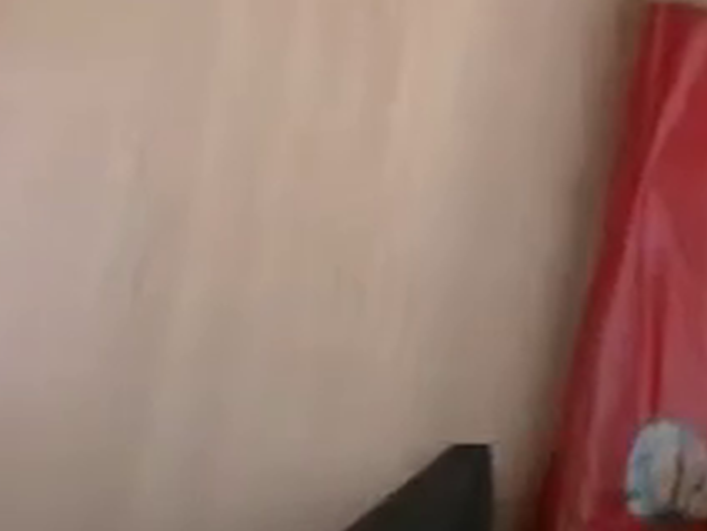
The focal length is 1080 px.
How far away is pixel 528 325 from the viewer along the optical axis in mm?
102

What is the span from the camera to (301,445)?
9.6cm

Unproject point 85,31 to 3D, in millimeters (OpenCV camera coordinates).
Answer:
(-22, -20, 99)

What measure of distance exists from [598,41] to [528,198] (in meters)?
0.021

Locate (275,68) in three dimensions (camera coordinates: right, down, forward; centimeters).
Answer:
(-0.7, -1.8, 10.3)

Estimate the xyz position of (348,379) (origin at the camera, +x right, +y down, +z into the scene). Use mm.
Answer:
(0, 10, 98)

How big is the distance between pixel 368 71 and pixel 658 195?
30 millimetres

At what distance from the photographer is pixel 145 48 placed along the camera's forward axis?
10.0 cm

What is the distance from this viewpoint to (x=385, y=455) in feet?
0.317

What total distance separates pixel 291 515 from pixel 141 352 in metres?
0.019

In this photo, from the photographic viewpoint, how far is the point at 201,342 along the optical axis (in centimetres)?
9.6

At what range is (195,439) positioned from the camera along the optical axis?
0.308ft

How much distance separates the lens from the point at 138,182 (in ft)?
0.319

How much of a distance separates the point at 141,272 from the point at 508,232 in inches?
1.33

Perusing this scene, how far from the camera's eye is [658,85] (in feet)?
0.321

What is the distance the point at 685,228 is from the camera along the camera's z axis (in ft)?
0.311

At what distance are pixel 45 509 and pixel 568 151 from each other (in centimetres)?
5.9
